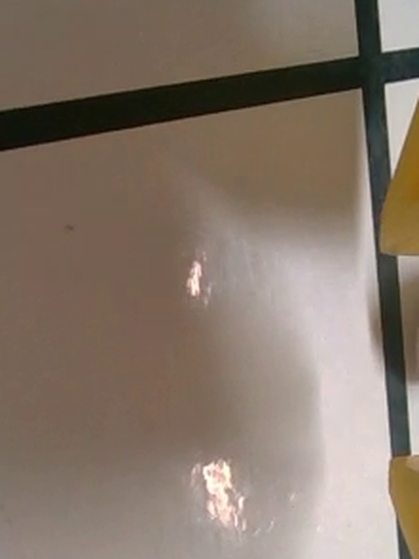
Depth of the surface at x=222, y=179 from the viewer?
About 3.7 inches.
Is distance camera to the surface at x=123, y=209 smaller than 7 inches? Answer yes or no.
Yes.
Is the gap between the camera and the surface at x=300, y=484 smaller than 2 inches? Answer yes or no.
No.
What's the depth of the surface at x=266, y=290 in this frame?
About 3.9 inches.
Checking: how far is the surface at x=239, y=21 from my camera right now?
About 3.6 inches.
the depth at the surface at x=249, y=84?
About 3.7 inches.
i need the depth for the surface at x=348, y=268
About 4.1 inches.
